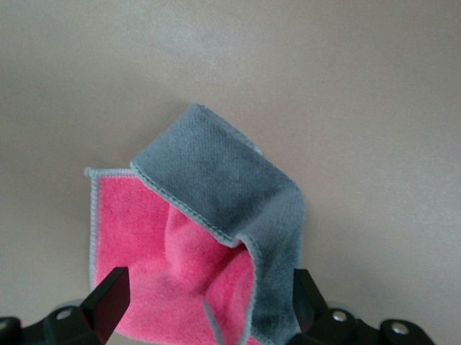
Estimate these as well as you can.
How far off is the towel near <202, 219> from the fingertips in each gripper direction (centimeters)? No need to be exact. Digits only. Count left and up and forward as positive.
[1, 3, 2]
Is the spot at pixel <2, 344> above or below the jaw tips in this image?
below
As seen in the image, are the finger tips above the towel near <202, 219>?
no
